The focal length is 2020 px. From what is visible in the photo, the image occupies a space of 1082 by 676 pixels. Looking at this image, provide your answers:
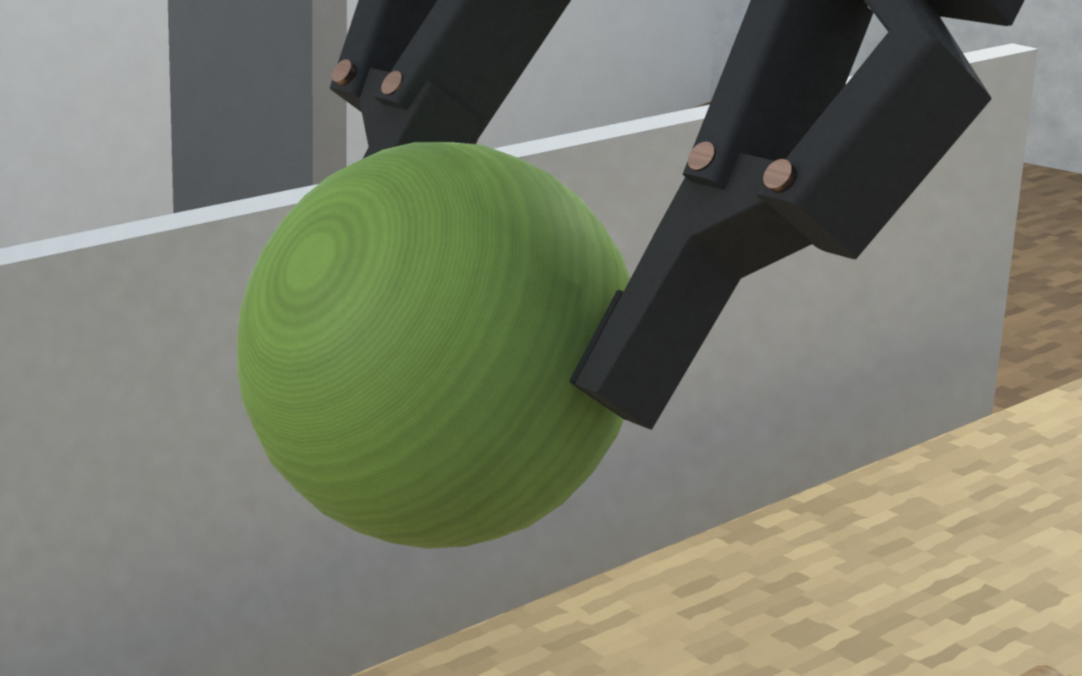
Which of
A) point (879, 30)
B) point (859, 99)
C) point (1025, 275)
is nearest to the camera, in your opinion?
point (859, 99)

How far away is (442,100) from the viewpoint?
1.129 ft

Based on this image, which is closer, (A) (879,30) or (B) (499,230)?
(B) (499,230)

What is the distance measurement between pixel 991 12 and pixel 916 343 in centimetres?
107.9

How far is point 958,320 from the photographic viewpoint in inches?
54.01

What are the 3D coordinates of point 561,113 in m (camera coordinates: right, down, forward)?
(0.044, -0.477, 4.291)

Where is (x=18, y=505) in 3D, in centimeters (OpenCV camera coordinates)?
(-22.9, 7.4, 88.5)

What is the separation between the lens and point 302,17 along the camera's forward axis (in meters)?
2.44

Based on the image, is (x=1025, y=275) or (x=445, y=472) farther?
(x=1025, y=275)

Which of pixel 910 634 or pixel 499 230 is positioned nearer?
pixel 499 230

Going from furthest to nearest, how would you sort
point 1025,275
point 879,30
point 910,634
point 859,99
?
point 879,30, point 1025,275, point 910,634, point 859,99

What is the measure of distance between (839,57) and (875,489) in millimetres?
871

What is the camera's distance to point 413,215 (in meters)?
0.29

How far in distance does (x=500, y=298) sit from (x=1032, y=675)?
0.68m

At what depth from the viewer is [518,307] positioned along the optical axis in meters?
0.28

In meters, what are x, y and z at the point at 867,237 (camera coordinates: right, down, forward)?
(0.046, -0.014, 0.284)

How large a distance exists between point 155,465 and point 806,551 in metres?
0.35

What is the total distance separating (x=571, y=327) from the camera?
0.29m

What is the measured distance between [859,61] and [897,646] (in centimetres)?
369.5

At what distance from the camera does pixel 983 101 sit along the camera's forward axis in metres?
0.28

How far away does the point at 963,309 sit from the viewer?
1.37 m

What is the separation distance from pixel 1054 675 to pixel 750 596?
0.561 ft

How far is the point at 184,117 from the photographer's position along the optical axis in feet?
8.78
